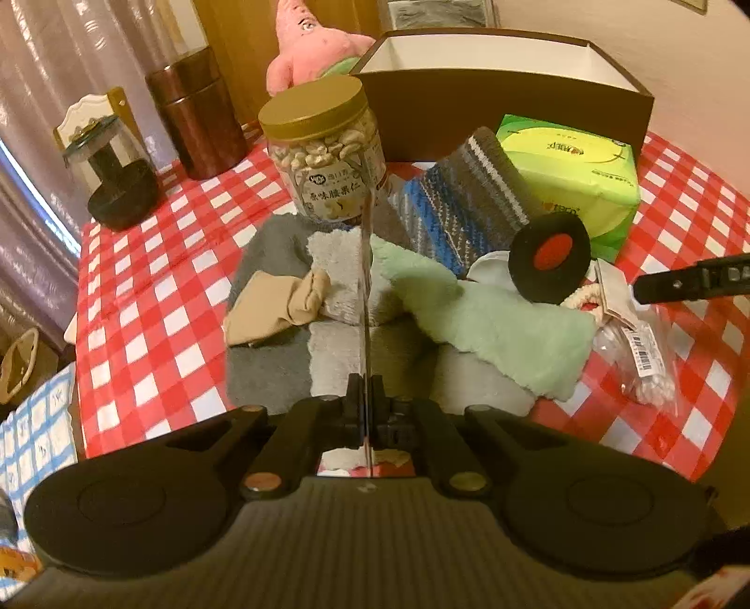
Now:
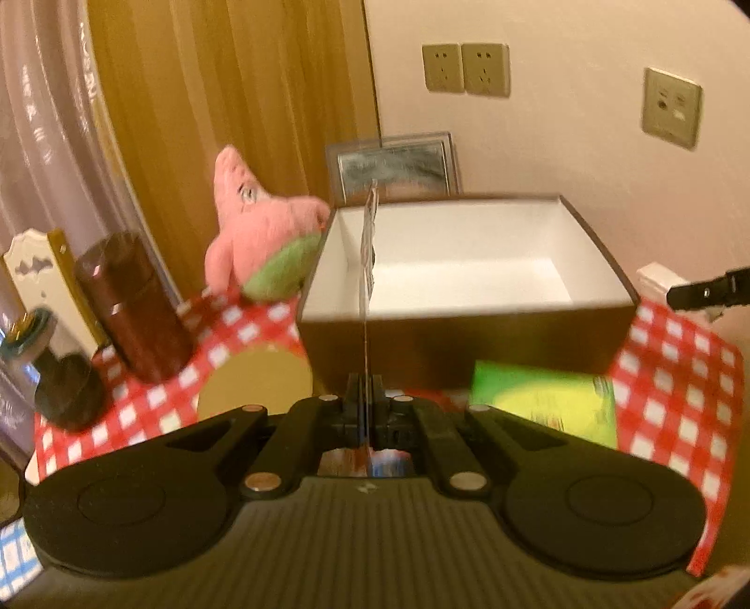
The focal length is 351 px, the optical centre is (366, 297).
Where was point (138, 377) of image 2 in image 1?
[193, 179]
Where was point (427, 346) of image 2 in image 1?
[462, 102]
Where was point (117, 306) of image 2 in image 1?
[183, 99]
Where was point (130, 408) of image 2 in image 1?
[182, 198]
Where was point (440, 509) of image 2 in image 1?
on the gripper
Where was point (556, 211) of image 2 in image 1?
[586, 53]
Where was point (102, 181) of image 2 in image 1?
[155, 61]
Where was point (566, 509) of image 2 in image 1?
on the gripper
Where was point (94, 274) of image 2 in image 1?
[165, 69]
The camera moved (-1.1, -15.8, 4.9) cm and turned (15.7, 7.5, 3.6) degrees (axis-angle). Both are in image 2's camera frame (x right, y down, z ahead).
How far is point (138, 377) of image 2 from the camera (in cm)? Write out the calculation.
Same point in image 1: (193, 179)
Lens distortion: too large to triangulate
Estimated depth ~ 41.1 cm
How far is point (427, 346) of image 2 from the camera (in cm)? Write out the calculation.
Same point in image 1: (462, 102)
Lens distortion: too large to triangulate
Estimated depth ~ 31.8 cm
